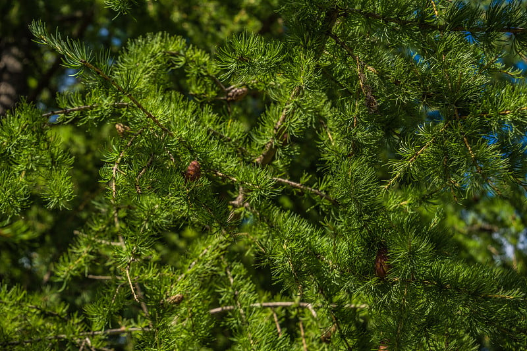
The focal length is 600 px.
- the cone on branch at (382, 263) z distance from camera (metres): 0.629
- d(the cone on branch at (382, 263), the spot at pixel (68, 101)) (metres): 0.460
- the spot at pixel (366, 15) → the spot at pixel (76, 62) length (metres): 0.308
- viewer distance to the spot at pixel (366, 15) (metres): 0.632
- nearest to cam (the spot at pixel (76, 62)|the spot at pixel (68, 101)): spot at pixel (76, 62)
